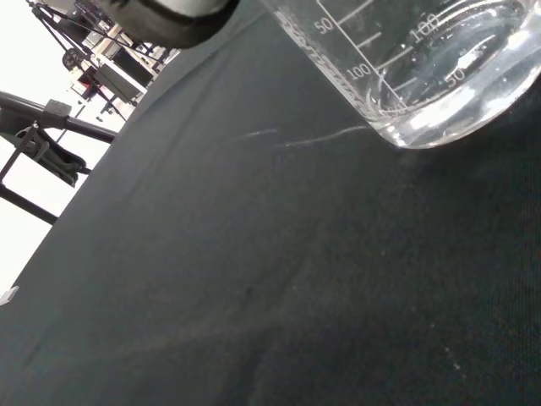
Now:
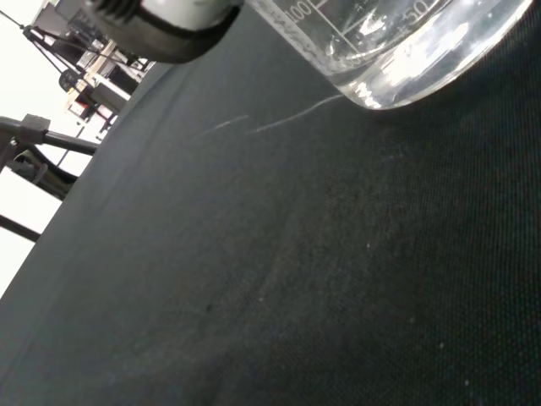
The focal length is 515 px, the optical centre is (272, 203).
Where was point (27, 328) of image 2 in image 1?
[58, 300]
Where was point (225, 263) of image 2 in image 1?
[261, 257]
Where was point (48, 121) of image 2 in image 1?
[69, 107]
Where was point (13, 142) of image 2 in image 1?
[35, 125]
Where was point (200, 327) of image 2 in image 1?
[242, 306]
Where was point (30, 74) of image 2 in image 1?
[34, 50]
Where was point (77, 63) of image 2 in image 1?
[82, 43]
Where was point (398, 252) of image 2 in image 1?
[406, 260]
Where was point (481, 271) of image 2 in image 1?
[463, 278]
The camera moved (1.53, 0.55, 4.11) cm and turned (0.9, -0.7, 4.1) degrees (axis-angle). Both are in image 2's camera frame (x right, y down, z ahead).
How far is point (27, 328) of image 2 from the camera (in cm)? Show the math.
Same point in image 1: (58, 300)
Lens distortion: small
Without the rotation = (58, 300) rotated by (-0.9, 0.7, -4.1) degrees = (72, 323)
Disparity in x = 72 - 27 = 45 px
Pixels from centre = 72 - 272 = -200 px
Depth = (focal length × move right - pixels from centre × move ahead) / disparity = (515 × 1.53 - (-200) × 4.11) / 45 = (787.95 - (-822)) / 45 = 1609.95 / 45 = 35.8 cm
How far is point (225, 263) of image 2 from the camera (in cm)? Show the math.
Same point in image 1: (261, 257)
Lens distortion: small
Without the rotation = (261, 257) rotated by (-0.9, 0.7, -4.1) degrees = (271, 266)
Disparity in x = 271 - 225 = 46 px
Pixels from centre = 271 - 272 = -1 px
Depth = (focal length × move right - pixels from centre × move ahead) / disparity = (515 × 1.53 - (-1) × 4.11) / 46 = (787.95 - (-4.11)) / 46 = 792.06 / 46 = 17.2 cm
